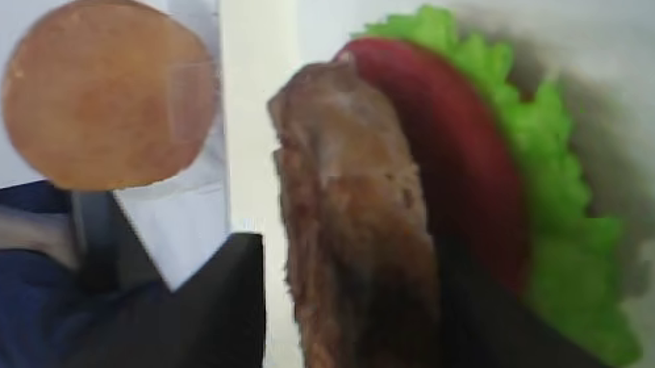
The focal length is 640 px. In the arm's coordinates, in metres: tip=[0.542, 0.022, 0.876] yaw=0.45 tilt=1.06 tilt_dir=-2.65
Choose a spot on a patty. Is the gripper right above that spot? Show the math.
Patty: at (354, 272)
Spot straight below the gripper: (449, 234)
Error right in the image: about 0.014 m, ignoring height (the point only appears left of the landing spot because of the viewpoint)
Error up in the image: about 0.010 m, ignoring height (the point only appears below the landing spot because of the viewpoint)
Image right, in the arm's axes = (cos(yaw), sin(yaw)) = (cos(0.45), sin(0.45)) = (0.900, 0.435)
Image up, in the arm's axes = (-sin(yaw), cos(yaw)) = (-0.435, 0.900)
Move = error right * image right + error up * image up = 0.014 * (0.900, 0.435) + 0.010 * (-0.435, 0.900) = (0.008, 0.015) m
Target = tip + move = (0.542, 0.022) + (0.008, 0.015) = (0.550, 0.037) m
Length of the move = sqrt(0.008^2 + 0.015^2) = 0.017 m
Lined up (within 0.02 m)? 0.017 < 0.02, so yes
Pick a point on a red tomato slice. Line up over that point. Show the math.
Red tomato slice: at (455, 154)
Spot straight below the gripper: (449, 234)
Error right in the image: about -0.001 m
Error up in the image: about 0.018 m
Image right, in the arm's axes = (cos(yaw), sin(yaw)) = (cos(0.45), sin(0.45)) = (0.900, 0.435)
Image up, in the arm's axes = (-sin(yaw), cos(yaw)) = (-0.435, 0.900)
Move = error right * image right + error up * image up = -0.001 * (0.900, 0.435) + 0.018 * (-0.435, 0.900) = (-0.009, 0.016) m
Target = tip + move = (0.542, 0.022) + (-0.009, 0.016) = (0.533, 0.038) m
Length of the move = sqrt((-0.009)^2 + 0.016^2) = 0.018 m
Lined up before moving (within 0.02 m)? 0.018 < 0.02, so yes
